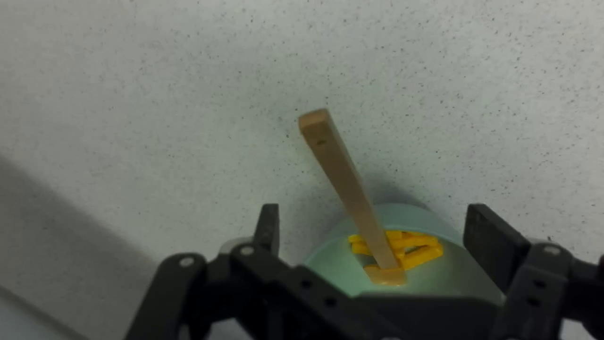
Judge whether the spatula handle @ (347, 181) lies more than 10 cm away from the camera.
yep
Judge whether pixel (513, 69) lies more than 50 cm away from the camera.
nope
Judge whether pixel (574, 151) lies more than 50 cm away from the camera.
nope
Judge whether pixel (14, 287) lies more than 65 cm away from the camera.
nope
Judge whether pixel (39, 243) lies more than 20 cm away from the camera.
yep
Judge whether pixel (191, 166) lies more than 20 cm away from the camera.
yep
